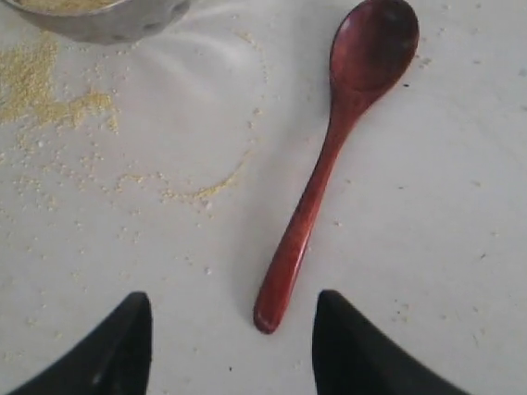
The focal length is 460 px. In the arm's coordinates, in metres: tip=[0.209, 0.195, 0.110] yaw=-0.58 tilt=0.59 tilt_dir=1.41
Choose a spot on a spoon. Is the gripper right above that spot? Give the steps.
Spoon: pixel (320, 177)
Where the gripper would land: (289, 306)
Gap right in the picture ≈ 0.017 m
Gap up in the picture ≈ 0.066 m
Picture right, in the arm's axes = (cos(yaw), sin(yaw)) = (cos(-0.58), sin(-0.58)) = (0.836, -0.548)
Picture up, in the arm's axes = (-sin(yaw), cos(yaw)) = (0.548, 0.836)
Move = gap right * picture right + gap up * picture up = 0.017 * (0.836, -0.548) + 0.066 * (0.548, 0.836) = (0.050, 0.046) m
Goal = tip + move = (0.209, 0.195) + (0.050, 0.046) = (0.259, 0.241) m
Distance to move = sqrt(0.050^2 + 0.046^2) = 0.068 m
Lined up (within 0.02 m)? 0.068 >= 0.02, so no
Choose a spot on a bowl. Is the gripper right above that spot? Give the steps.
Bowl: pixel (99, 22)
Where the gripper would land: (289, 306)
Gap right in the picture ≈ -0.082 m
Gap up in the picture ≈ 0.131 m
Picture right, in the arm's axes = (cos(yaw), sin(yaw)) = (cos(-0.58), sin(-0.58)) = (0.836, -0.548)
Picture up, in the arm's axes = (-sin(yaw), cos(yaw)) = (0.548, 0.836)
Move = gap right * picture right + gap up * picture up = -0.082 * (0.836, -0.548) + 0.131 * (0.548, 0.836) = (0.003, 0.154) m
Goal = tip + move = (0.209, 0.195) + (0.003, 0.154) = (0.212, 0.349) m
Distance to move = sqrt(0.003^2 + 0.154^2) = 0.154 m
Lined up (within 0.02 m)? 0.154 >= 0.02, so no
